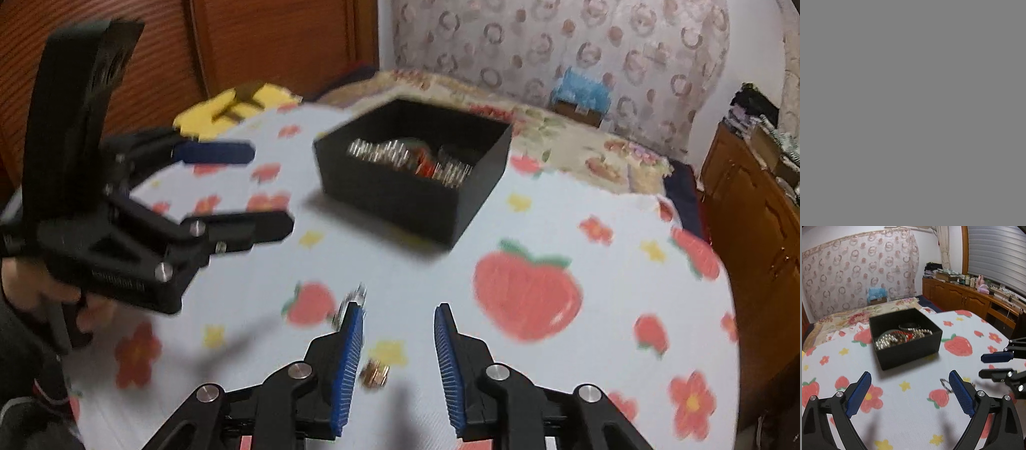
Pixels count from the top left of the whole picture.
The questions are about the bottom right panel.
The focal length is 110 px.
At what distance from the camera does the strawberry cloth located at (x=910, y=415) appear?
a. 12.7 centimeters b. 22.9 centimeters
a

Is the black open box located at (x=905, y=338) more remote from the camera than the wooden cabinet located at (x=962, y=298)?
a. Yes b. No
b

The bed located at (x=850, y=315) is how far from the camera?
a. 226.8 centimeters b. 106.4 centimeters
b

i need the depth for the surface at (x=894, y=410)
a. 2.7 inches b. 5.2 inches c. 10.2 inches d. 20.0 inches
b

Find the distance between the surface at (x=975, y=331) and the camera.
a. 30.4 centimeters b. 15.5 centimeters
a

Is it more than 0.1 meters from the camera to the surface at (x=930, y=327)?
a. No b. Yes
b

